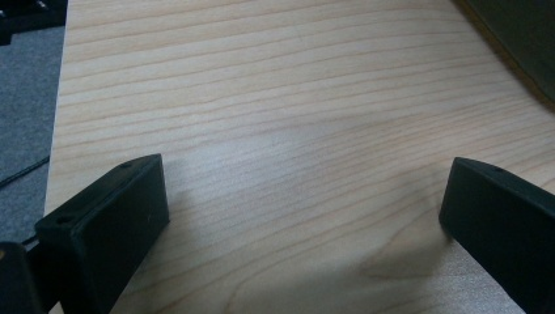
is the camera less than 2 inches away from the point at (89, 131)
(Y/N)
N.
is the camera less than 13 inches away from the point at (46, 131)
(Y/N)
N.
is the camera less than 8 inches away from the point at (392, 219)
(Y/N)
Y.
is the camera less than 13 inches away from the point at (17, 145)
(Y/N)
N.
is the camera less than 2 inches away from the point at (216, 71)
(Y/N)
N.
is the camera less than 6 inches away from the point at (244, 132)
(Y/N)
Y.
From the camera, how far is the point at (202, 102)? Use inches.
Approximately 4.7 inches.
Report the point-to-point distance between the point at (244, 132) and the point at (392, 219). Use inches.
Approximately 2.5 inches.
